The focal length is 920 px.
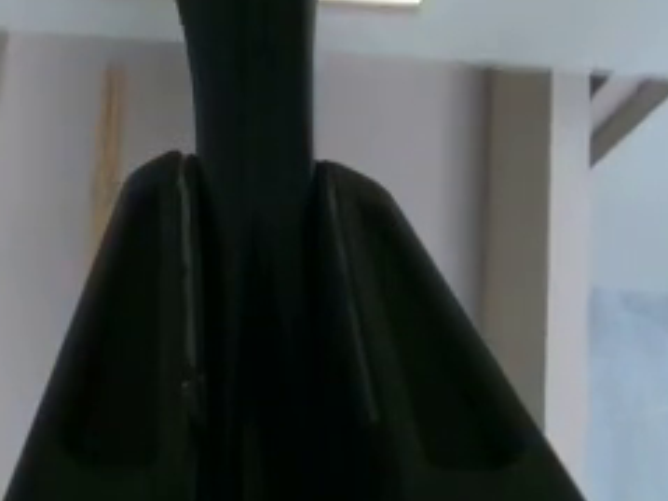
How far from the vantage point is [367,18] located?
1.289 ft

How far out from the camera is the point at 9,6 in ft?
1.232

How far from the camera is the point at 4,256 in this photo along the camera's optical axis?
56.9cm

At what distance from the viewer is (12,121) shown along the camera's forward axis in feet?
1.923

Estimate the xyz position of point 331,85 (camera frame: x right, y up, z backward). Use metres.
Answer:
(-0.005, 0.111, -0.617)

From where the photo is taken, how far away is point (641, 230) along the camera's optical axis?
735 mm

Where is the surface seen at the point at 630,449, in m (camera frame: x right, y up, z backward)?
(0.282, -0.194, -0.961)

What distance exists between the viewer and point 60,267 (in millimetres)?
575

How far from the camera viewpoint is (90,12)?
377 mm

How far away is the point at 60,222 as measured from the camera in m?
0.581

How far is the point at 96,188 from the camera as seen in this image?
1.918 ft

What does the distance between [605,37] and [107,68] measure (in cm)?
33.3

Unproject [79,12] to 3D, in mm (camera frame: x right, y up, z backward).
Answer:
(-110, 103, -377)
